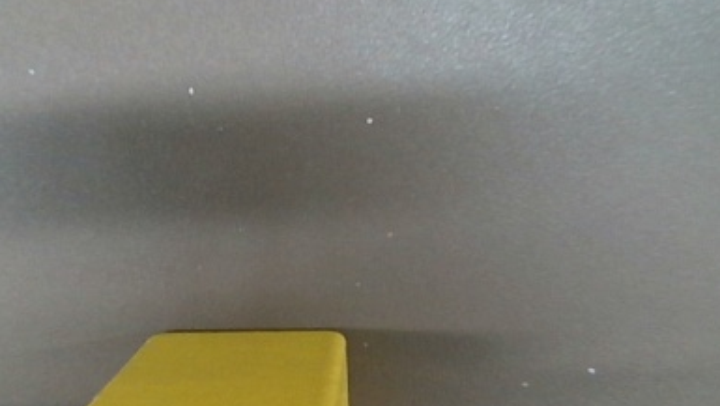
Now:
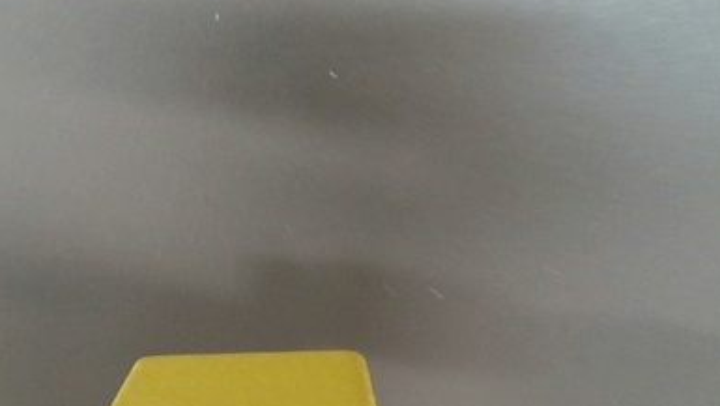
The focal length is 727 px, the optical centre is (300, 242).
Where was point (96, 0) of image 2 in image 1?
[16, 137]
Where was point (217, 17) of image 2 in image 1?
[189, 110]
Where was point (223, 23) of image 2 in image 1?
[199, 115]
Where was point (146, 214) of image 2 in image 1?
hidden
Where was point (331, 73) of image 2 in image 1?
[366, 137]
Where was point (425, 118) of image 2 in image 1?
[511, 159]
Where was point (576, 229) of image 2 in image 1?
out of view
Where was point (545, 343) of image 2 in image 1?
out of view
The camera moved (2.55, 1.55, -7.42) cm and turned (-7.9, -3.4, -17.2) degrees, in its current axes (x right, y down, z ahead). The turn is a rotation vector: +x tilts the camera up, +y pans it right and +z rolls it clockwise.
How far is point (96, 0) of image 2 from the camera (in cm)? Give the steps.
Match in image 1: (16, 137)
Lens distortion: small
Without the rotation = (16, 137) rotated by (7.9, 3.4, 17.2) degrees = (114, -39)
Disparity in y = -39 - 0 = -39 px
Pixels from centre = -39 - 242 = -281 px
Depth = (focal length * move down - pixels from centre * move ahead) / disparity = (727 * 1.55 - (-281) * (-7.42)) / (-39) = (1126.85 - 2085.02) / (-39) = -958.17 / (-39) = 24.6 cm
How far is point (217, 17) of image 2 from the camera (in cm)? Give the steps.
Match in image 1: (189, 110)
Lens distortion: small
Without the rotation = (189, 110) rotated by (7.9, 3.4, 17.2) degrees = (289, -16)
Disparity in x = 289 - 217 = 72 px
Pixels from centre = 289 - 300 = -11 px
Depth = (focal length * move right - pixels from centre * move ahead) / disparity = (727 * 2.55 - (-11) * (-7.42)) / 72 = (1853.85 - 81.62) / 72 = 1772.23 / 72 = 24.6 cm
